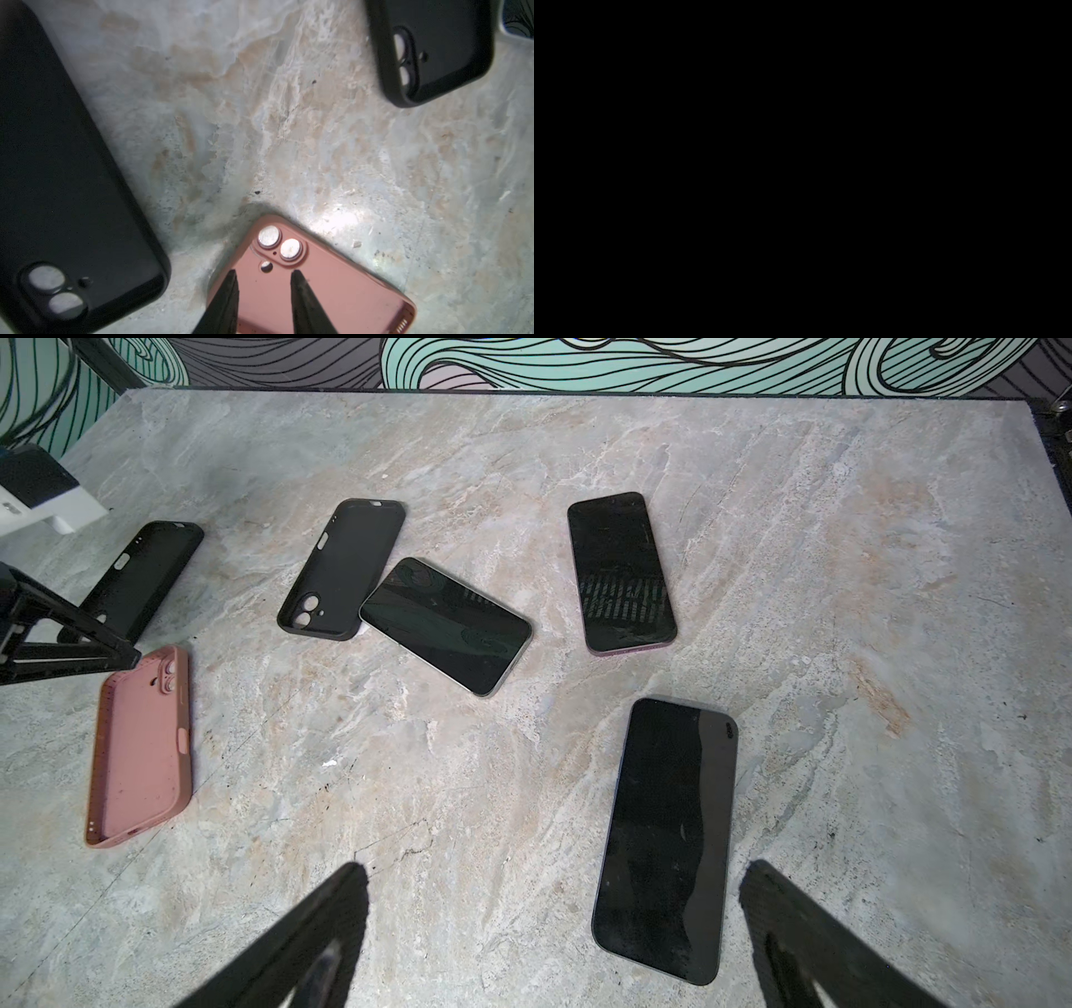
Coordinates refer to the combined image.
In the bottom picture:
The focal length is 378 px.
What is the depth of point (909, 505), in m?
0.315
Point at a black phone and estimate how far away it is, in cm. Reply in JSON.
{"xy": [668, 837], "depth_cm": 23.2}
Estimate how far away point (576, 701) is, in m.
0.284
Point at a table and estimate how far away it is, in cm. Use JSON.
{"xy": [521, 483], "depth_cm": 38.4}
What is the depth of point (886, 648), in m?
0.270
